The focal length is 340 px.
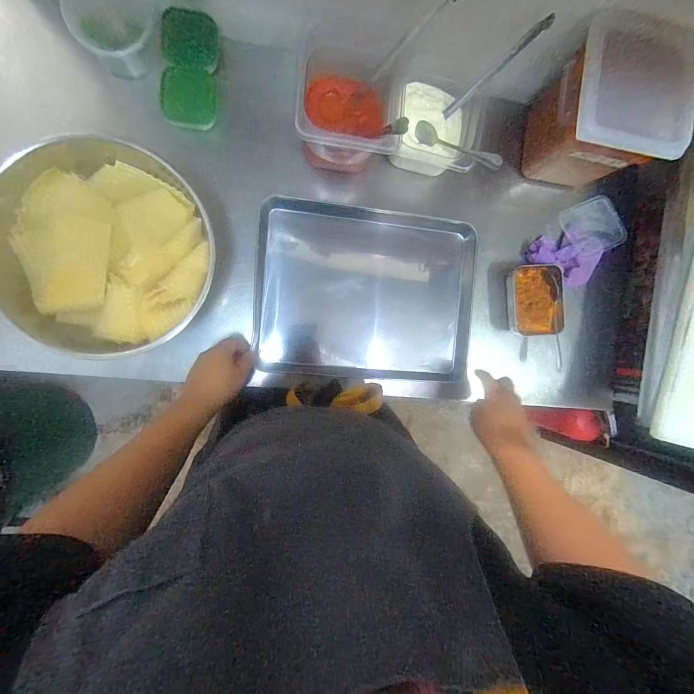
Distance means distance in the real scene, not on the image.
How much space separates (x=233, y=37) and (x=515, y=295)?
2.322 feet

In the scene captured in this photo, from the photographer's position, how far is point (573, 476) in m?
1.54

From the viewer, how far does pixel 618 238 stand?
68.9 centimetres

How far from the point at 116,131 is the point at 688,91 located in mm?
980

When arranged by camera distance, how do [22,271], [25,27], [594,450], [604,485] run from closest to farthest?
[22,271], [25,27], [594,450], [604,485]

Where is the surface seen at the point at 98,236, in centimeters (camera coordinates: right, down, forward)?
(-38.6, -17.1, 53.0)

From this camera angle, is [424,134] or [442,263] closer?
[424,134]

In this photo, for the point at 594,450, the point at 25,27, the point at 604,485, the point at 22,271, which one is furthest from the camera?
the point at 604,485

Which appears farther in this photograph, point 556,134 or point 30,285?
point 556,134

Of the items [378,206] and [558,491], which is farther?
[558,491]

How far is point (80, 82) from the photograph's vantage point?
0.63 m

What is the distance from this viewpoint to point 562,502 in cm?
164.0

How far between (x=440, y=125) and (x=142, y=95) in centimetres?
54.0

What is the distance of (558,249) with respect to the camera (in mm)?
676

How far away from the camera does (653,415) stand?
60.8cm

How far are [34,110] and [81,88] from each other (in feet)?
0.33

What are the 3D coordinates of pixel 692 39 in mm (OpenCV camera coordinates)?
(495, -440, 489)

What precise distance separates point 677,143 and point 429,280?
41.1cm

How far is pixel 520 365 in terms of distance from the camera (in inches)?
27.73

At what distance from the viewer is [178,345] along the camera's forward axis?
592 millimetres

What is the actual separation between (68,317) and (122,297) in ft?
0.28

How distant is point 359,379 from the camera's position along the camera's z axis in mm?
684

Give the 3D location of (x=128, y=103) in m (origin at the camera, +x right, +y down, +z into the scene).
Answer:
(-0.413, -0.460, 0.645)
